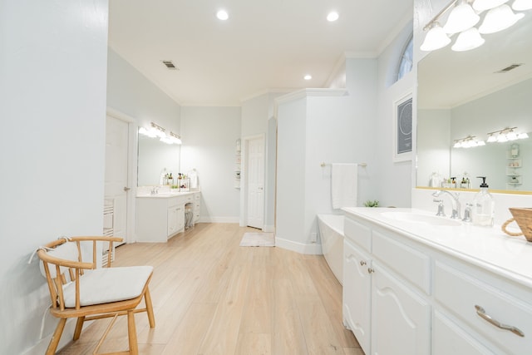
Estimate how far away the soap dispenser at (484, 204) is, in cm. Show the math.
Opposite edges: (485, 176), (482, 226)
Real size ~ 25.5 cm
Size in the image = sqrt((485 - 482)**2 + (226 - 176)**2) = 50 px
Focal length ~ 230 px
Depth = focal length * real size / size in the image = 230 * 25.5 / 50 = 117.3 cm
